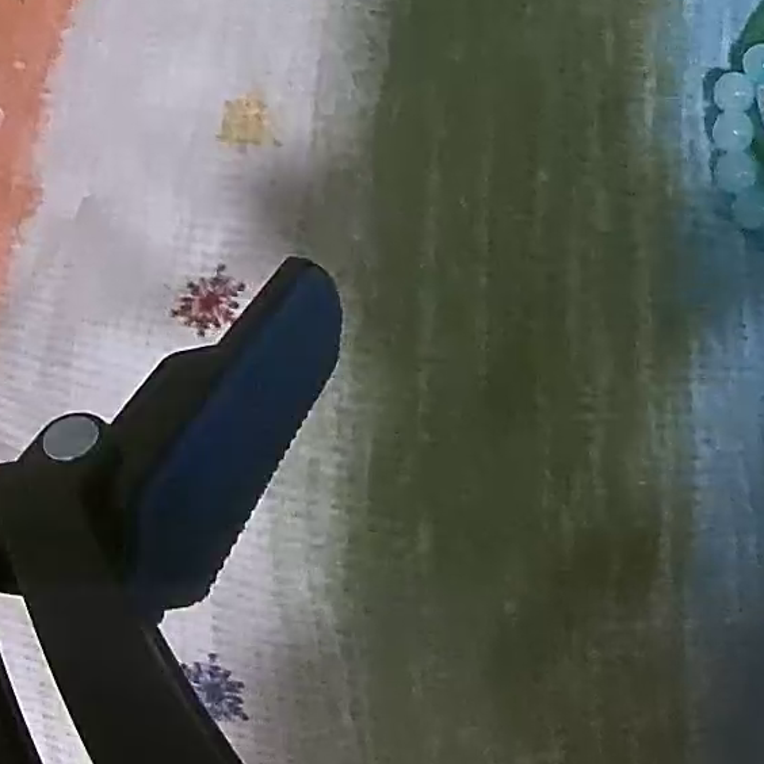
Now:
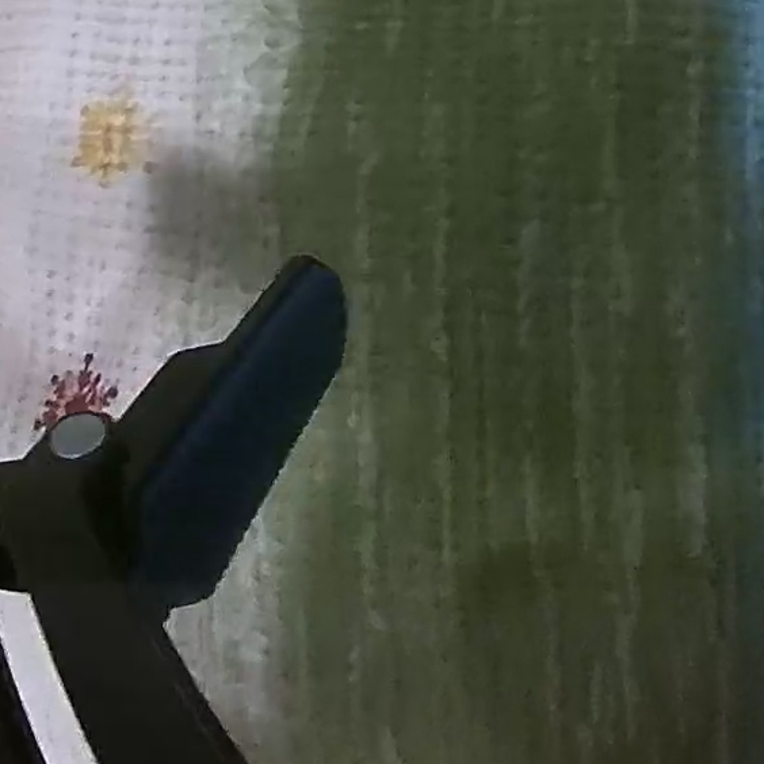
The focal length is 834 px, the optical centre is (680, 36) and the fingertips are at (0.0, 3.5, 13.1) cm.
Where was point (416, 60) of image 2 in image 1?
[471, 71]
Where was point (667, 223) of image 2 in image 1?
[631, 178]
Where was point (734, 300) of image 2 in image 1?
[673, 227]
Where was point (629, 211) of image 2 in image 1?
[607, 169]
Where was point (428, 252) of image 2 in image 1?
[477, 186]
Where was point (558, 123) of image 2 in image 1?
[563, 112]
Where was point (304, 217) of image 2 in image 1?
[391, 170]
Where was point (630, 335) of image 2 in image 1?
[605, 244]
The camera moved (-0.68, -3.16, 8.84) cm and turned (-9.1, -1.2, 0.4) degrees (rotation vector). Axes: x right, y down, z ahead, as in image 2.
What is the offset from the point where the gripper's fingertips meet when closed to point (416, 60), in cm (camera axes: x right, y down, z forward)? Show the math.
Same point in image 1: (471, 71)
Lens distortion: small
With the camera's turn undone = (471, 71) rotated by (9.1, 1.2, -0.4) degrees = (488, -60)
Shift in y = -60 - 60 = -120 px
Pixels from centre = -60 - 36 = -96 px
Depth = (focal length * move down - pixels from centre * move ahead) / shift = (834 * (-3.16) - (-96) * 8.84) / (-120) = (-2635.44 - (-848.64)) / (-120) = -1786.8 / (-120) = 14.9 cm
Right of the camera ≈ -4.9 cm
Down from the camera ≈ 0.4 cm
From the fingertips = (right, down, depth) - fingertips = (-4.9, 0.4, 14.9) - (0.0, 3.5, 13.1) = (-4.9, -3.1, 1.8) cm
Would closing now pinch that exact spot? no
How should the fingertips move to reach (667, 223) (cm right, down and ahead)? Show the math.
Same point in image 1: (631, 178)
Lens distortion: small
With the camera's turn undone = (631, 178) rotated by (9.1, 1.2, -0.4) degrees = (650, 44)
Shift in y = 44 - 223 = -179 px
Pixels from centre = 44 - 36 = 8 px
Depth = (focal length * move down - pixels from centre * move ahead) / shift = (834 * (-3.16) - 8 * 8.84) / (-179) = (-2635.44 - 70.72) / (-179) = -2706.16 / (-179) = 15.1 cm
Right of the camera = (x - centre x) * depth / focal length = (667 - 680) * 15.1 / 834 = -0.2 cm
Down from the camera = (y - centre y) * depth / focal length = (223 - 36) * 15.1 / 834 = 3.4 cm
From the fingertips = (right, down, depth) - fingertips = (-0.2, 3.4, 15.1) - (0.0, 3.5, 13.1) = (-0.2, -0.1, 2.0) cm
Would closing now pinch that exact spot? no
